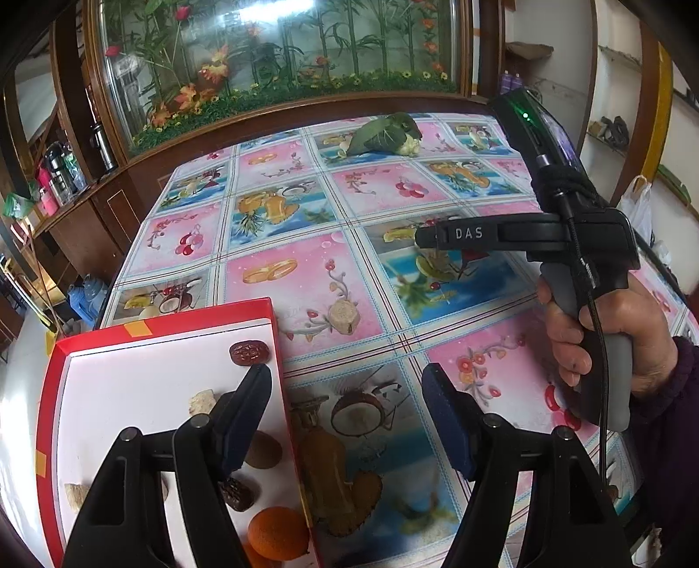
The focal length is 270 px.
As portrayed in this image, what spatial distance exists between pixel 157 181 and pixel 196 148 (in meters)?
0.27

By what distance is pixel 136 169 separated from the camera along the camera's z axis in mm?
884

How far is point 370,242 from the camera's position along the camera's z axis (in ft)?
0.84

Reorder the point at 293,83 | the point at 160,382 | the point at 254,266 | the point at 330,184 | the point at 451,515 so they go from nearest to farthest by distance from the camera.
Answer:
the point at 451,515 < the point at 160,382 < the point at 254,266 < the point at 330,184 < the point at 293,83

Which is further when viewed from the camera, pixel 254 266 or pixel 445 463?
pixel 254 266

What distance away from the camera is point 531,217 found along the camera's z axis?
103mm

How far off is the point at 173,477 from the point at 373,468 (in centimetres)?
13.1

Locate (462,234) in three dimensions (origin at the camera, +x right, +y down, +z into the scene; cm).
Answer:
(6.5, -3.4, 13.7)

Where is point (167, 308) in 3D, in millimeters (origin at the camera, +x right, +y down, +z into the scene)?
(-177, 13, 223)

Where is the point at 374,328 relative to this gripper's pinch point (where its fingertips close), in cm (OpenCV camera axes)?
(2.1, -1.0, 6.6)

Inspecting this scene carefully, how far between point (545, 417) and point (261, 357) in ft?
0.67

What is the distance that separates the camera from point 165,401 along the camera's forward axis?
15.4 cm

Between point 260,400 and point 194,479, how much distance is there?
0.05 metres

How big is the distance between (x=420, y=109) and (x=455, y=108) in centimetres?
21.1

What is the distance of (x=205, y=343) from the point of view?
187 millimetres

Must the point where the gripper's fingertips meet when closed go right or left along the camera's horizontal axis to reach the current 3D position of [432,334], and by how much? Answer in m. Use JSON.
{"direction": "right", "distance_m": 0.063}

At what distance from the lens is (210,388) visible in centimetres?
16.5

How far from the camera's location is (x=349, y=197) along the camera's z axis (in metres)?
0.32

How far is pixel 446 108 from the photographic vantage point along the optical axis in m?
1.06

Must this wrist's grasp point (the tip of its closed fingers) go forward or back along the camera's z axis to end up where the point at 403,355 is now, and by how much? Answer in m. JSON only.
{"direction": "forward", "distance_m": 0.050}

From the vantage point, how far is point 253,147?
0.44 meters

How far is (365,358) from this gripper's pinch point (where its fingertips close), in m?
0.05

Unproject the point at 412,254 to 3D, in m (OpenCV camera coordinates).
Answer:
(0.061, -0.039, 0.244)

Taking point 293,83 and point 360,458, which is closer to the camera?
point 360,458

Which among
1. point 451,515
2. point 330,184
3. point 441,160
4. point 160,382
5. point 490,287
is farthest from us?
point 441,160

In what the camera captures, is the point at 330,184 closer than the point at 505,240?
No

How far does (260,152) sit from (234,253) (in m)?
0.28
